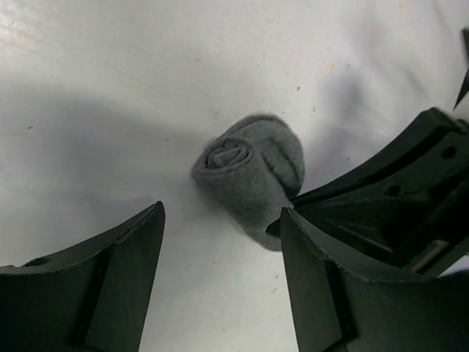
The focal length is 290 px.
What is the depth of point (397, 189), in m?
0.16
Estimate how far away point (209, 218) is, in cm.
19.9
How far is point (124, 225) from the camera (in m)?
0.11
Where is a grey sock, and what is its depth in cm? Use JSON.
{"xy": [253, 172], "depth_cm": 17.0}
